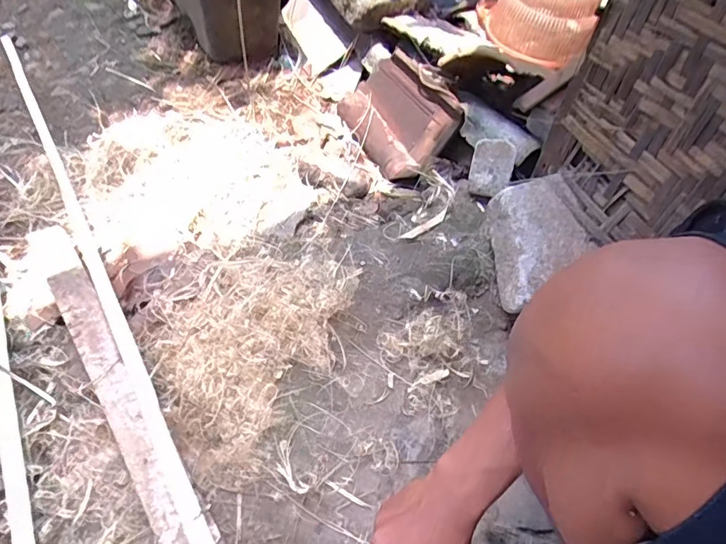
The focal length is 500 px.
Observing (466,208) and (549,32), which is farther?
(549,32)

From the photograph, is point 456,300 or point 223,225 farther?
point 223,225

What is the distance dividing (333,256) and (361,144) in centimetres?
35.7

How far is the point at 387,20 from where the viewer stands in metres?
1.083

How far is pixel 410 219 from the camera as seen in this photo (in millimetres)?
899

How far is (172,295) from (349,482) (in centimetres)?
38.3

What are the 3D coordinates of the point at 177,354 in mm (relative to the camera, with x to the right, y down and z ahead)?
(-261, 117, 705)

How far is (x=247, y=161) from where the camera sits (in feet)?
3.391

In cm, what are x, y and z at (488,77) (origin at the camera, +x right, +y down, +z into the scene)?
(26.8, -41.6, 107.1)

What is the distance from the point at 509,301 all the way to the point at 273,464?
41.3cm

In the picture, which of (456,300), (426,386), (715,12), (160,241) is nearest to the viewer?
(715,12)

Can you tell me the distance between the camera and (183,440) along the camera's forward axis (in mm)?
644

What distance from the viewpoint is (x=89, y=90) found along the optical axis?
1.110 m

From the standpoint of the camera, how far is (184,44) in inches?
47.43

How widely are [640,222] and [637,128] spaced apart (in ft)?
0.439

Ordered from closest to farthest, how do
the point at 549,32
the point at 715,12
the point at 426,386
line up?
the point at 715,12, the point at 426,386, the point at 549,32

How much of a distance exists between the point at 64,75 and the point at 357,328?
92.8cm

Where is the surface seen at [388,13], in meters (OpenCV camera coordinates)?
(0.055, -0.553, 1.069)

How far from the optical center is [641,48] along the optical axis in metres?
0.643

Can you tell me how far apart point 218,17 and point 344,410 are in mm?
861

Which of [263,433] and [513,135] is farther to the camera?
[513,135]

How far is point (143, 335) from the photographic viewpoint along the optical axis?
730mm

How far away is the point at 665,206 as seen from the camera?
2.258ft
